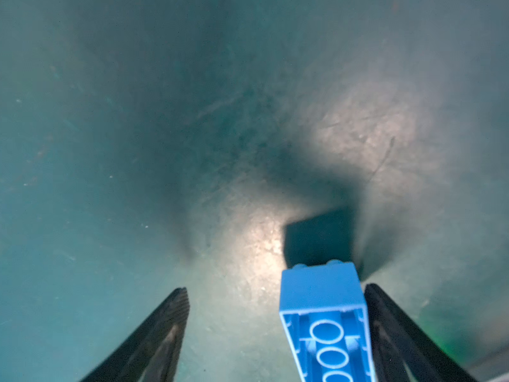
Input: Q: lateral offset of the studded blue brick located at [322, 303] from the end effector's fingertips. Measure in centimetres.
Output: 2.0 right
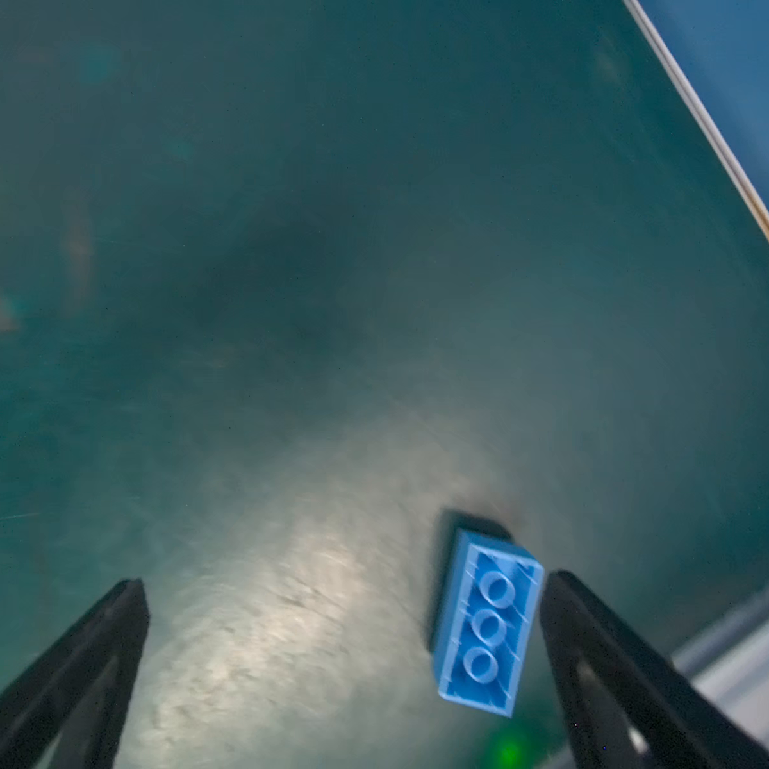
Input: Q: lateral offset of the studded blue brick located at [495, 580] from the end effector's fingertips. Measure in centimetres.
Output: 7.7 right
